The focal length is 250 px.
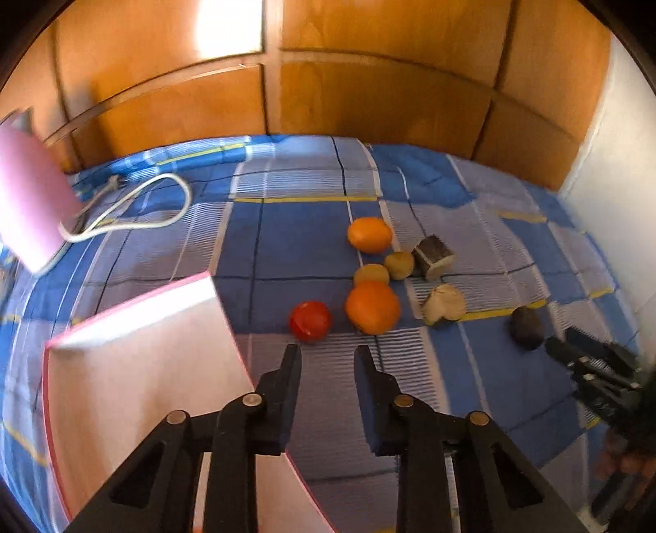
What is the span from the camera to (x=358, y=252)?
0.233 meters

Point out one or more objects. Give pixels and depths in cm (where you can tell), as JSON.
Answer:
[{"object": "pink kettle", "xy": [25, 209]}, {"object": "white cord", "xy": [151, 225]}, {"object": "pink-rimmed white tray", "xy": [135, 361], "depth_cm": 14.7}, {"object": "red tomato", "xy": [310, 321], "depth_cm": 16.7}]

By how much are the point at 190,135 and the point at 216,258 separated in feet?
0.846

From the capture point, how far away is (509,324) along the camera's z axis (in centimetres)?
19.5

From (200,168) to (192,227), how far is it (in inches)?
5.36

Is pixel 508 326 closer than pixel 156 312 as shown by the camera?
No

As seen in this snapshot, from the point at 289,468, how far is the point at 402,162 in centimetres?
37.2

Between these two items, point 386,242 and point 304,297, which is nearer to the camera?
point 304,297

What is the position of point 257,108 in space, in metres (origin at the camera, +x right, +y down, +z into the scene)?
(-0.102, -0.265, 0.298)

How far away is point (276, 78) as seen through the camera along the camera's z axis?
10.45 inches

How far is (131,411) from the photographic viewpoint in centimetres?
12.5

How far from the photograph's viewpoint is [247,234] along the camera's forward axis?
0.765ft

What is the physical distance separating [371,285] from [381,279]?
0.026 metres

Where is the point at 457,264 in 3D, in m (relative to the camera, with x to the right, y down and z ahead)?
(0.135, -0.022, 0.233)

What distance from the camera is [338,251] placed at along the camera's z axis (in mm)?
232

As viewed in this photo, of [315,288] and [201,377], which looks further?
[315,288]

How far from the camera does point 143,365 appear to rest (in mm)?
147

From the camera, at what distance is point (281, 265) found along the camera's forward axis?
0.710 ft
